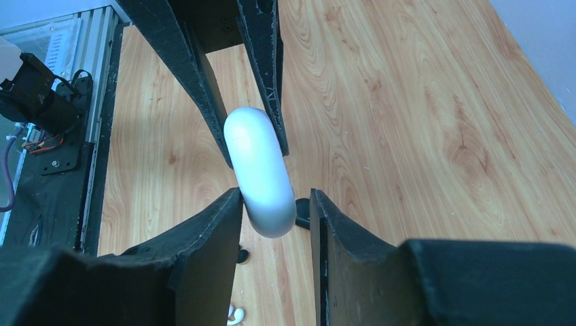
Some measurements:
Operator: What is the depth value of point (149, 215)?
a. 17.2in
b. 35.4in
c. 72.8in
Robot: a
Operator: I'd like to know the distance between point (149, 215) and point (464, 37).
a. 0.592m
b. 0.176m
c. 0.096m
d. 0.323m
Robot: a
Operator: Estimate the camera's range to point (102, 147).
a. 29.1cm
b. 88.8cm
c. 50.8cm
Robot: c
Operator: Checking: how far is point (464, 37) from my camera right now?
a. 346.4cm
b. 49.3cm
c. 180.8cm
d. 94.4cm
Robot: b
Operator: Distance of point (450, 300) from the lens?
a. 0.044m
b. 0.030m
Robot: b
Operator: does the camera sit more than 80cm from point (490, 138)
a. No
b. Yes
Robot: a
